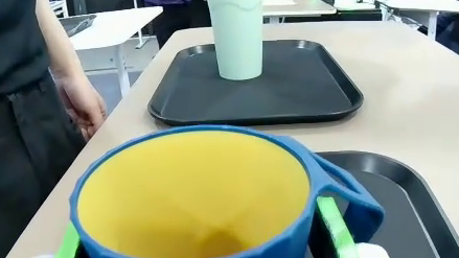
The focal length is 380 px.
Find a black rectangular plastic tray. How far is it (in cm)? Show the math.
Pixel: (302, 87)
Opposite edges: (157, 89), (349, 78)
Size in the image = √((349 - 157)² + (89 - 78)²) = 192 px
Physical size ≈ 26.1 cm
Distance from the camera = focal length × physical size / size in the image = 380 × 26.1 / 192 = 51.7 cm
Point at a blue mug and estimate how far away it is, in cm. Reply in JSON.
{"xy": [192, 215], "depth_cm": 14.4}
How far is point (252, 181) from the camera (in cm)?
13.5
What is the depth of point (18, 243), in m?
0.26
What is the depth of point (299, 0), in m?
2.01
